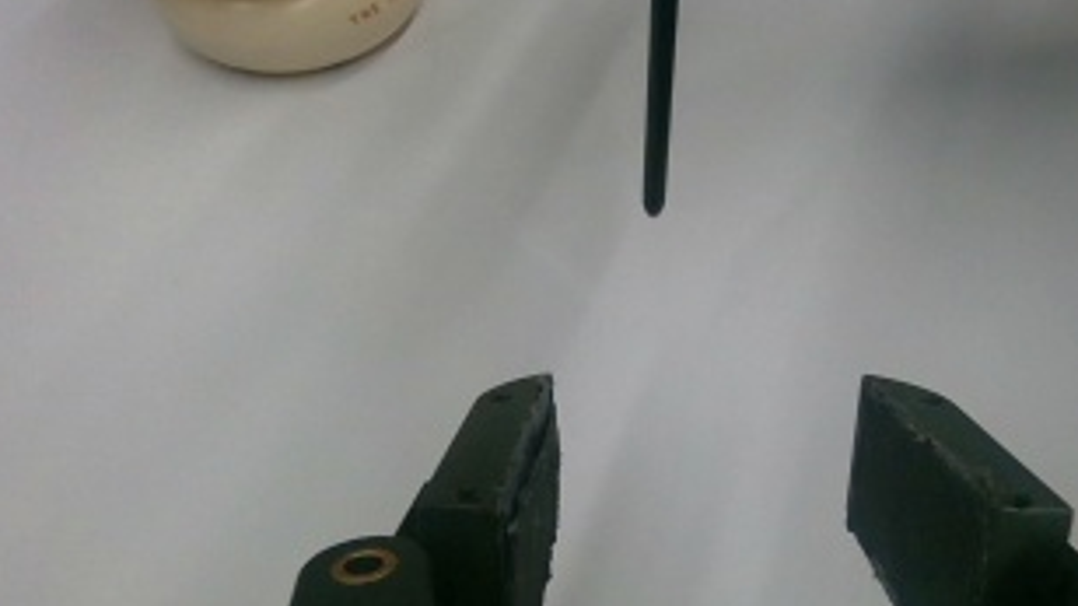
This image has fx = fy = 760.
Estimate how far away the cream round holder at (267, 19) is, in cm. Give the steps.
Physical span ≈ 8.4 cm
Opposite edges: (166, 21), (407, 21)
Apparent span = 407 − 166 = 241 px
Distance from the camera = focal length × physical span / apparent span = 760 × 8.4 / 241 = 26.5 cm
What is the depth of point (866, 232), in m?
0.253
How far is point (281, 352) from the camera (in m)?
0.227
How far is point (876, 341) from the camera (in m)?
0.233
